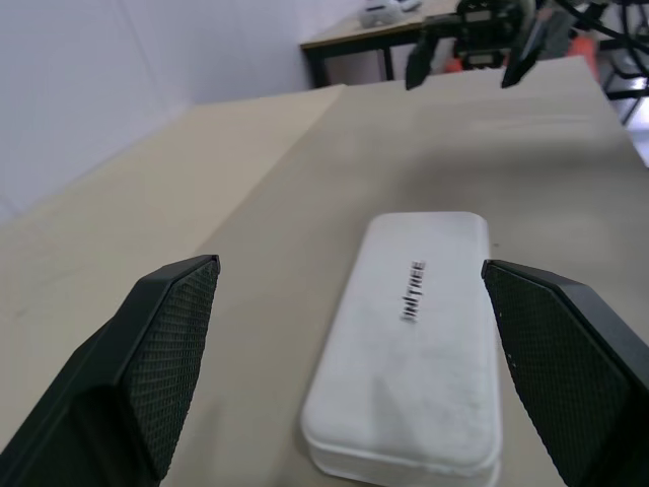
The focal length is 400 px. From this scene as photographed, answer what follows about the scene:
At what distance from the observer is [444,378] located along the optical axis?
0.576ft

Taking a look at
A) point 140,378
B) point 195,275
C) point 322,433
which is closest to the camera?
point 140,378

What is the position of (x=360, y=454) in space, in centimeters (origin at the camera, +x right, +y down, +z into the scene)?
(1.5, 8.6, 16.4)

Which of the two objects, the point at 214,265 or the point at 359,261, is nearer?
the point at 214,265

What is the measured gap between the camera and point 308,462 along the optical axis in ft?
0.58

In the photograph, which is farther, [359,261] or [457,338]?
[359,261]

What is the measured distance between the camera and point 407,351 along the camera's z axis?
7.59 inches

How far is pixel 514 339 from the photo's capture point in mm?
87

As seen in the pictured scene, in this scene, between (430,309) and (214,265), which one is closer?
(214,265)

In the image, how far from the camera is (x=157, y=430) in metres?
0.07

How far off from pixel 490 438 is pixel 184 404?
12.6cm

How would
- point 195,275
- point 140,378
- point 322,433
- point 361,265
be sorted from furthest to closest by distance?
point 361,265 > point 322,433 > point 195,275 > point 140,378

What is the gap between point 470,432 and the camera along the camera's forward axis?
0.15 metres

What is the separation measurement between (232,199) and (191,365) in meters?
0.38

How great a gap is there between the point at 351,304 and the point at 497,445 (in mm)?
96

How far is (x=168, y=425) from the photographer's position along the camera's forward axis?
7.0 cm

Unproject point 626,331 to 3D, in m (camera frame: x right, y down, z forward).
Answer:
(0.049, 0.014, 0.064)

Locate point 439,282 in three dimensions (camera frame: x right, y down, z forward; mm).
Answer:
(66, 22, 229)

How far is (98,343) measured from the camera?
6.1cm

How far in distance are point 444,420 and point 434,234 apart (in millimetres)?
135

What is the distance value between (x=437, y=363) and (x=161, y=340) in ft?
0.48

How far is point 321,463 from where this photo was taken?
172mm

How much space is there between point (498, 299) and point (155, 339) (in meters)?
0.08
